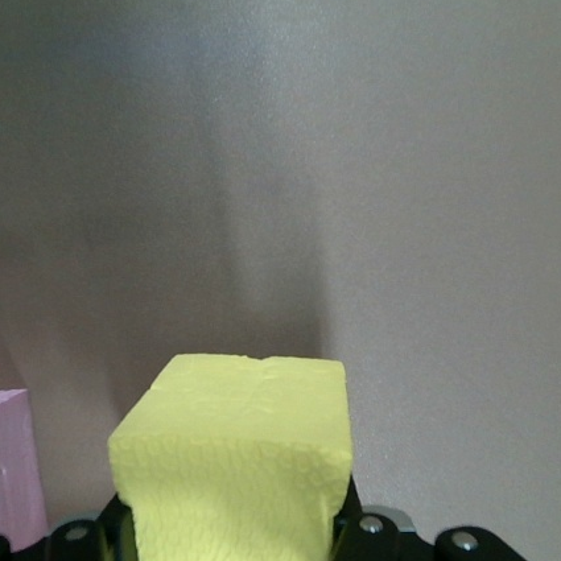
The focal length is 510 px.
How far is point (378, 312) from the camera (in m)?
0.198
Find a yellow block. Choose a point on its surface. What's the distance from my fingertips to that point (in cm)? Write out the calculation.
Where the fingertips would meet: pixel (242, 477), depth: about 16.4 cm
Yellow block: pixel (230, 457), depth: about 11.8 cm
Forward = object depth - fingertip depth = 11.8 - 16.4 = -4.6 cm
Right of the fingertips: about 0.0 cm
Down from the fingertips: about -2.1 cm
Distance = sqrt(forward^2 + right^2 + down^2) = sqrt((-4.6)^2 + 0.0^2 + (-2.1)^2) = 5.1 cm
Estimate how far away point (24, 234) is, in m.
0.187
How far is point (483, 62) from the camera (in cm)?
19.5
